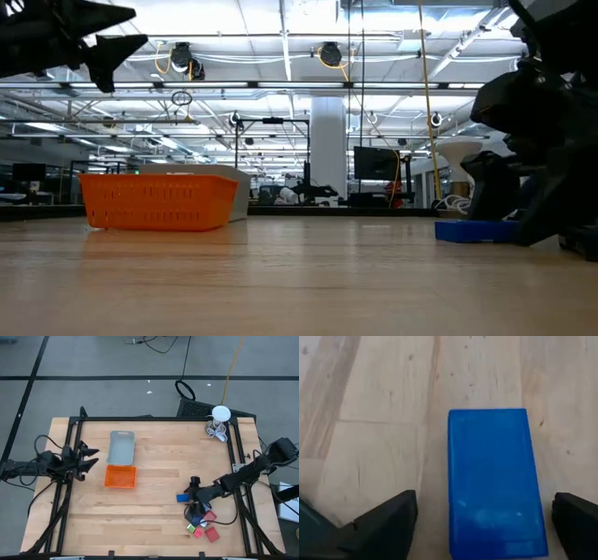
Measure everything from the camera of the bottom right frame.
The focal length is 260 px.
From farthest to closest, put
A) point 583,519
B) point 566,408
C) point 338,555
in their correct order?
point 566,408
point 583,519
point 338,555

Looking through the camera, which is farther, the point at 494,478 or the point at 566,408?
the point at 566,408

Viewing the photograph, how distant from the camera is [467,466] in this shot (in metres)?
0.10

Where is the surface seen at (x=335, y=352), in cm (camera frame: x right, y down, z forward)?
(-6.4, -5.4, 14.6)

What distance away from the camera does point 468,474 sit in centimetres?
9.7

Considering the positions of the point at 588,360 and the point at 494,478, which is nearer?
the point at 494,478

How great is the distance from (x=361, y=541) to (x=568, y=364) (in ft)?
0.45

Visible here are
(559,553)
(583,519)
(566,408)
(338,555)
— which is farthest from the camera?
(566,408)

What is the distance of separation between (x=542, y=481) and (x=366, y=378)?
0.10 meters

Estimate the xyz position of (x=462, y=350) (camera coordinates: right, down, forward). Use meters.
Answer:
(0.008, -0.055, 0.145)

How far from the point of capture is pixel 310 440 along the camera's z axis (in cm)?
12.4

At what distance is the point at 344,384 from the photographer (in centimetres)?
13.7

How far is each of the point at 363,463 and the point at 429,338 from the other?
83 millimetres

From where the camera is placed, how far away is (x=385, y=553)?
74 mm

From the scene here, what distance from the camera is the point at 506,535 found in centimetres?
8.8

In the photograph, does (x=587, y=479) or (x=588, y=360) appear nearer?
(x=587, y=479)

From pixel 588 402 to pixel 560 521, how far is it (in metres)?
0.07

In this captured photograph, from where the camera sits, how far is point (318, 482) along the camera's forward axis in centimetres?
11.6

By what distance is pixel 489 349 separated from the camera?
0.14m

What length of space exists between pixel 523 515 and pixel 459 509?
24mm

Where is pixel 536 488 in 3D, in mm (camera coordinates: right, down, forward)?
(34, 16, 95)

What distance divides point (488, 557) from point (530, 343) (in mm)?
121

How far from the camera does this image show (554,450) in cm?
12.0
